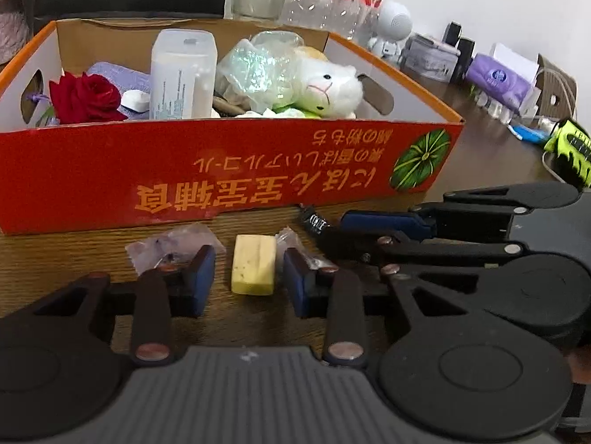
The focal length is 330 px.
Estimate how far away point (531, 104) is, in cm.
52.6
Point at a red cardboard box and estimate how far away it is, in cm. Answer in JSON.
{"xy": [91, 175], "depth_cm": 15.0}
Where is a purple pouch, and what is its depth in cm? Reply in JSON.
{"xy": [486, 74], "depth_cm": 51.5}
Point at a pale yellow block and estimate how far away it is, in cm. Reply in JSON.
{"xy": [255, 252], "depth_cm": 16.9}
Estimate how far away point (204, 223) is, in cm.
19.6
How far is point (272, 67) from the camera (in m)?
0.244
